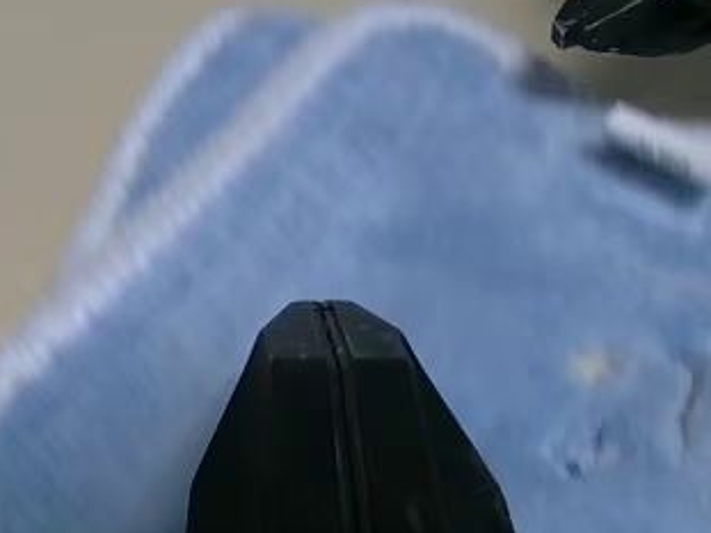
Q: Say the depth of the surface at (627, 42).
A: about 20.8 cm
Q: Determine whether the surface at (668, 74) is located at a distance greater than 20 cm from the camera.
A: yes
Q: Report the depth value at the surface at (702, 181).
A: about 21.6 cm
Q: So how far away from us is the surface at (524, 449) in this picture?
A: about 17.6 cm
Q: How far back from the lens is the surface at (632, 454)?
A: about 18.0 cm
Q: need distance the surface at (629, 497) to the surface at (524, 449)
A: about 2.1 cm
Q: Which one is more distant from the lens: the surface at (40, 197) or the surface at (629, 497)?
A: the surface at (40, 197)
